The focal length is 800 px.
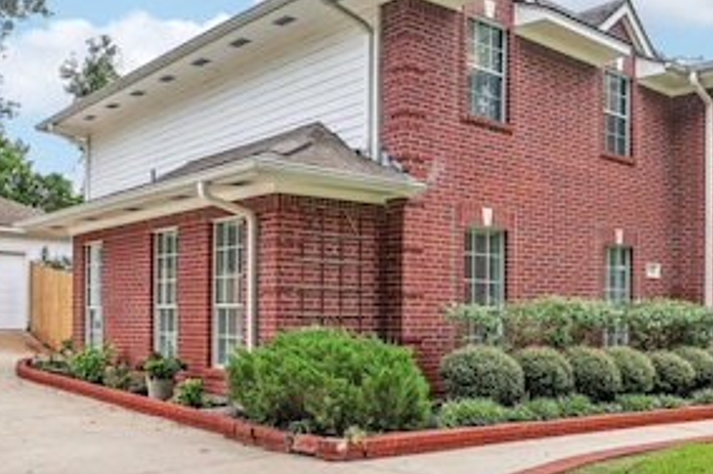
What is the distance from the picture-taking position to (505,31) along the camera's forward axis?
11.5 meters

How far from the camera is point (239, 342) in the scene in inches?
423

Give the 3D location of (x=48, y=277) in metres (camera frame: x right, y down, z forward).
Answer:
(-7.74, 1.12, 23.01)

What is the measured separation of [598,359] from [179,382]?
5445 millimetres

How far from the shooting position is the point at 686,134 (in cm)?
1345

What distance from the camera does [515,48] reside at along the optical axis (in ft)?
37.8

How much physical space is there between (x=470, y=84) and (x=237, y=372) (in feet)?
16.7

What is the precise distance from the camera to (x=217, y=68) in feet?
45.6

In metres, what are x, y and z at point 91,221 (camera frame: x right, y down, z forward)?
(-4.25, -0.21, 14.64)

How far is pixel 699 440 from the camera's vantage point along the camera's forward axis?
7904 mm

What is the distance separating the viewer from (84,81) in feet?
119

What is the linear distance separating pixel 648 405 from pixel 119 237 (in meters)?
9.04

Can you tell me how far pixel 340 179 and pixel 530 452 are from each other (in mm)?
3832

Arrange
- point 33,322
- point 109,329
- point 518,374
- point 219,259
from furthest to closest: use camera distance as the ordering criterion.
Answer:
point 33,322, point 109,329, point 219,259, point 518,374

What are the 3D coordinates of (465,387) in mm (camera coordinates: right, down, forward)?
(1328, 1816, 9499)

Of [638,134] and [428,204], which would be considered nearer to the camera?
[428,204]

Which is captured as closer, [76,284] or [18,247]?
[76,284]

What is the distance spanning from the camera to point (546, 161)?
1174 centimetres

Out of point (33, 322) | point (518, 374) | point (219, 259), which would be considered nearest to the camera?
point (518, 374)

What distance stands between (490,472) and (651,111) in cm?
895

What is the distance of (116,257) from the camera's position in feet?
47.0

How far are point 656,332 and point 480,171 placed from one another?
3.74m

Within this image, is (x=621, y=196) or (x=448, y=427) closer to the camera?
(x=448, y=427)
